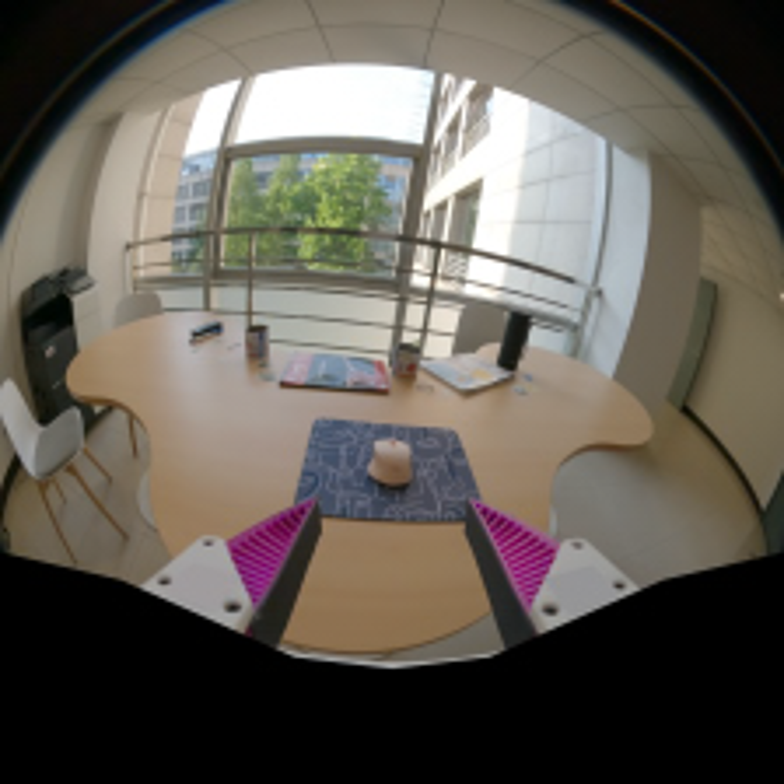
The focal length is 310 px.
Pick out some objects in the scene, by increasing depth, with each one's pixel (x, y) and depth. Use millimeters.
- dark blue placemat: [337, 449], 547 mm
- magazine: [341, 372], 825 mm
- magazine: [467, 372], 942 mm
- black cylindrical bottle: [516, 334], 997 mm
- white chair: [477, 327], 1746 mm

